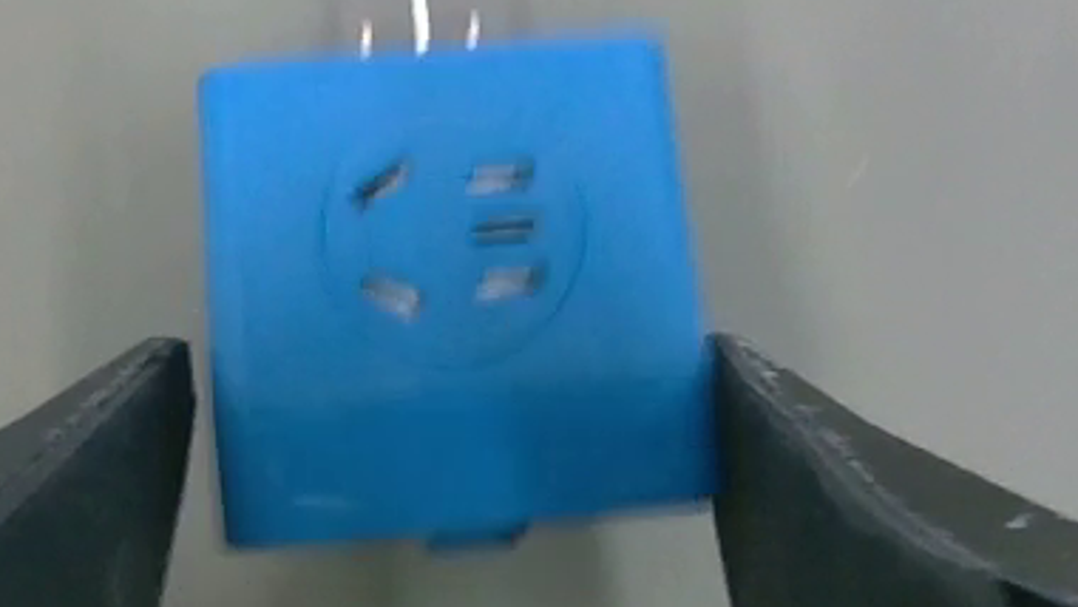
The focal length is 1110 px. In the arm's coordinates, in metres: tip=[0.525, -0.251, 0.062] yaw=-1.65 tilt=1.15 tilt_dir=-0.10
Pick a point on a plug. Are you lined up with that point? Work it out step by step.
Plug: at (455, 307)
Where the gripper would land, going straight down: (441, 365)
Gap right in the image ~ 0.001 m
Gap up in the image ~ 0.003 m
Image right, in the arm's axes = (cos(yaw), sin(yaw)) = (cos(-1.65), sin(-1.65)) = (-0.079, -0.997)
Image up, in the arm's axes = (-sin(yaw), cos(yaw)) = (0.997, -0.079)
Move = gap right * image right + gap up * image up = 0.001 * (-0.079, -0.997) + 0.003 * (0.997, -0.079) = (0.003, -0.001) m
New position = tip + move = (0.525, -0.251) + (0.003, -0.001) = (0.528, -0.252) m
Distance to move = sqrt(0.003**2 + (-0.001)**2) = 0.003 m
Lined up (within 0.02 m)? 0.003 < 0.02, so yes
